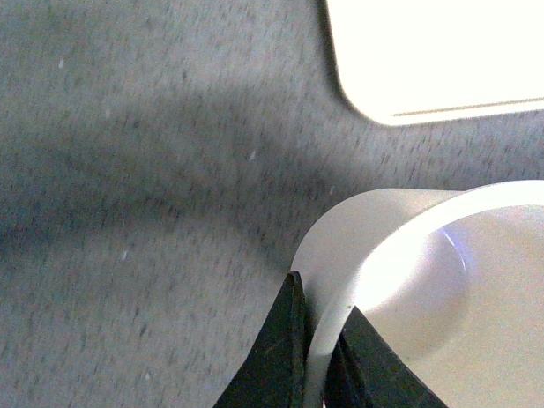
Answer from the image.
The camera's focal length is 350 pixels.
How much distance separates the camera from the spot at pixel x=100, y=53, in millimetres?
around 215 millimetres

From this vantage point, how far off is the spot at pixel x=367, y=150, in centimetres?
around 21.2 centimetres

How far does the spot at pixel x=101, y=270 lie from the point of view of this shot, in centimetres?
around 19.5 centimetres

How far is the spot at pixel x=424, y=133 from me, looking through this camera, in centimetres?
around 21.5 centimetres

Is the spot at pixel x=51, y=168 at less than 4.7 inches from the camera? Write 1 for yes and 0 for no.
0

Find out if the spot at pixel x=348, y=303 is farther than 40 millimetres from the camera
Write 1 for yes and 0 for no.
1

